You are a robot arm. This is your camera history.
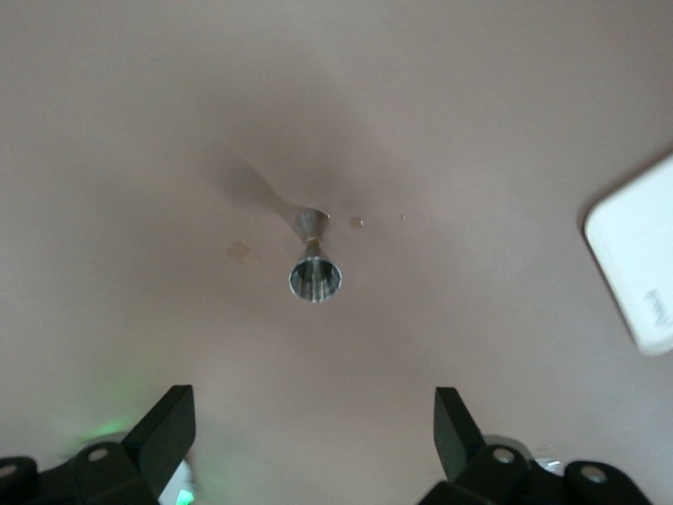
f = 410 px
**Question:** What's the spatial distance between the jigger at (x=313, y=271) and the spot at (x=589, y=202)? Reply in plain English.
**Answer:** Going straight from the jigger at (x=313, y=271) to the spot at (x=589, y=202) covers 35.5 centimetres.

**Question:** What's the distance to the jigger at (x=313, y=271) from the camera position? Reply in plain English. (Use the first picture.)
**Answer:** The jigger at (x=313, y=271) sits 39.0 centimetres from the camera.

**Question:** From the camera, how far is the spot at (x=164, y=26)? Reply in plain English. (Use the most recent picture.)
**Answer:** In camera coordinates, the spot at (x=164, y=26) has a depth of 36.5 centimetres.

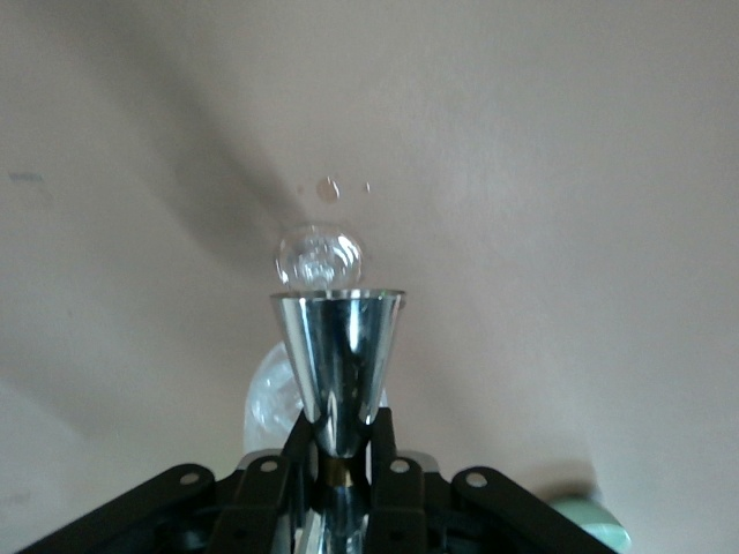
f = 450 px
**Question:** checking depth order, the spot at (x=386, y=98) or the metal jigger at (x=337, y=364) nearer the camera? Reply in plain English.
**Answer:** Measured from the camera, the closer of the spot at (x=386, y=98) and the metal jigger at (x=337, y=364) is the metal jigger at (x=337, y=364).

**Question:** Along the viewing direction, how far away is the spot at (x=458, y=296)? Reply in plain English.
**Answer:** Along the camera's viewing axis, the spot at (x=458, y=296) is 38.7 centimetres out.

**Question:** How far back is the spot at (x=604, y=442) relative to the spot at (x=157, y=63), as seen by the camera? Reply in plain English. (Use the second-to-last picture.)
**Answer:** With the spot at (x=157, y=63) set to zero depth, the spot at (x=604, y=442) sits at 36.1 centimetres.

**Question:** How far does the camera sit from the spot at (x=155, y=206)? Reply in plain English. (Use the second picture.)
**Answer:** The z-distance from the camera to the spot at (x=155, y=206) is 31.4 centimetres.

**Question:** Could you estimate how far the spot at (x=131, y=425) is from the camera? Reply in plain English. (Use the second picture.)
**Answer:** Looking through the camera, the spot at (x=131, y=425) is about 45.1 centimetres away.

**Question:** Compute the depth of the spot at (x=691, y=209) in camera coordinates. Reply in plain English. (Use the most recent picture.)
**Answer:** The spot at (x=691, y=209) lies at roughly 35.5 centimetres from the camera.

